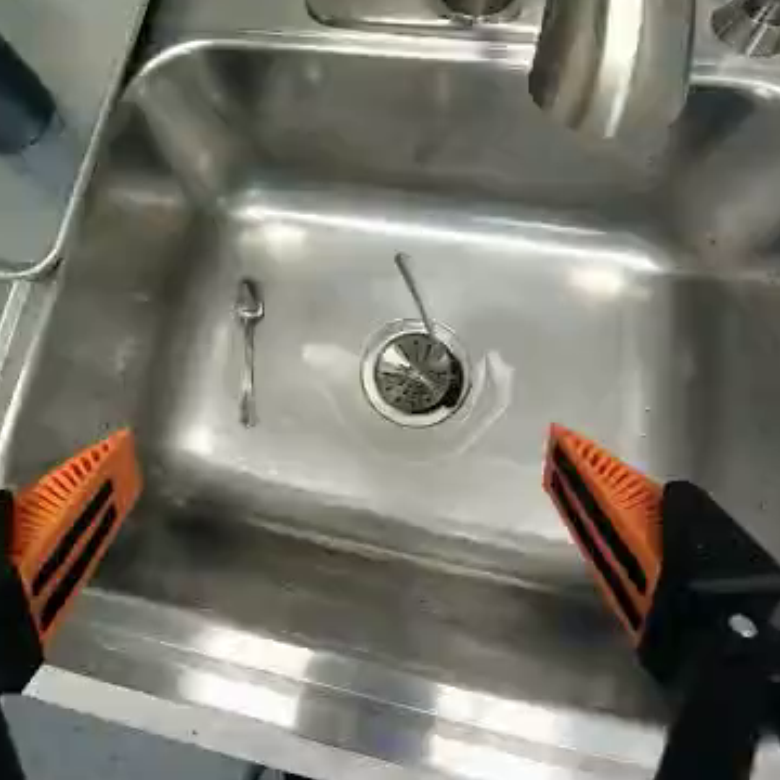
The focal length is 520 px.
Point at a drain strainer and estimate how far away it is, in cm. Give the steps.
Pixel: (414, 371)
Edge pixels: (414, 321), (414, 425)
Size in pixels = 425 - 321 = 104 px
Real size ≈ 10.8 cm
Depth = focal length × real size / size in pixels = 520 × 10.8 / 104 = 54.0 cm
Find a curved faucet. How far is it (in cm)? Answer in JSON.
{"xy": [612, 63], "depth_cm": 16.1}
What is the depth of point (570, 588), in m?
0.437
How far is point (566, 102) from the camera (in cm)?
17.1
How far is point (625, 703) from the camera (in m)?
0.292
